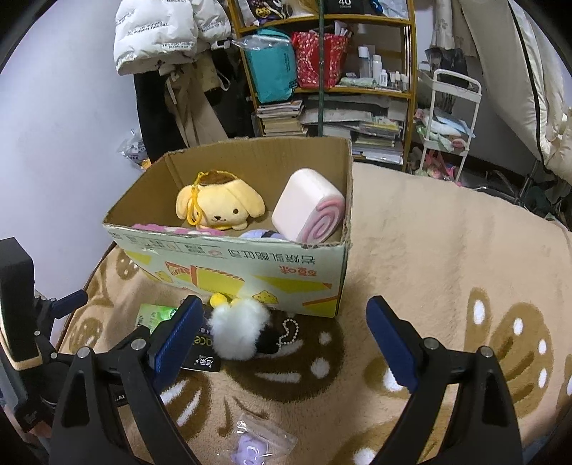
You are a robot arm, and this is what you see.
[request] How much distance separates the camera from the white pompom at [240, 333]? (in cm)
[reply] Somewhere near 16.0 centimetres.
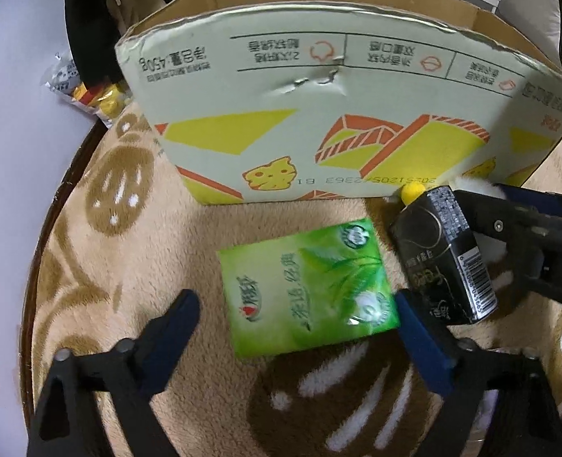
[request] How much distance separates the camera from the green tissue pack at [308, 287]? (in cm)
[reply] Somewhere near 10.1 centimetres.
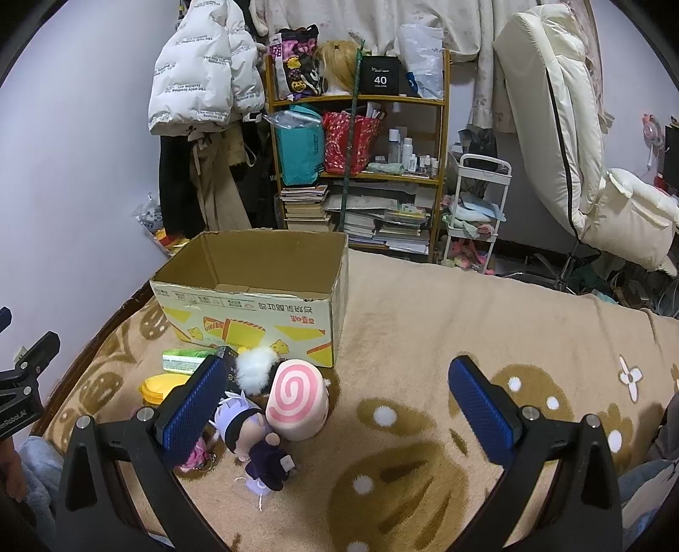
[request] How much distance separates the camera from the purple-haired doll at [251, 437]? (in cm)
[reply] Somewhere near 20.0 centimetres.
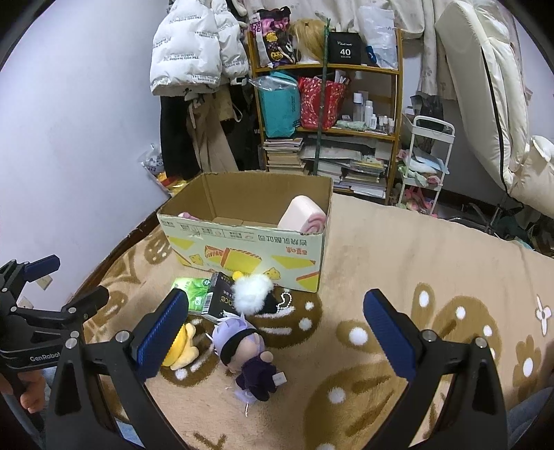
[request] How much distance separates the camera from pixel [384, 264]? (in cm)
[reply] Somewhere near 31.5 centimetres.
